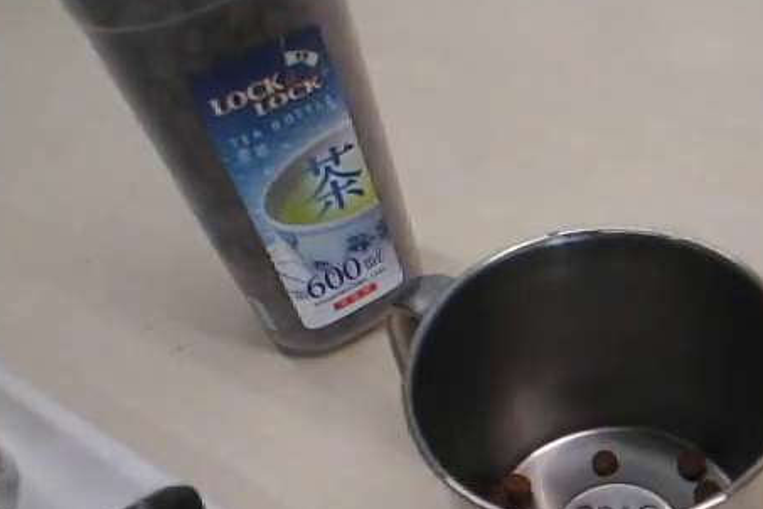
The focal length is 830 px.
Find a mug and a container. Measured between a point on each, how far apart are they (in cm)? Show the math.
Mug: at (618, 368), depth ≈ 22.4 cm
Container: at (241, 73), depth ≈ 21.6 cm
Offset in the image plane ≈ 12.5 cm
Depth offset = 22.4 − 21.6 = 0.8 cm
Distance = √(offset in the image plane² + depth offset²) = √(12.5² + 0.8²) = 12.5 cm
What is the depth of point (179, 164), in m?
0.23
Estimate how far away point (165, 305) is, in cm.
33.3
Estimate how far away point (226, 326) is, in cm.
31.8
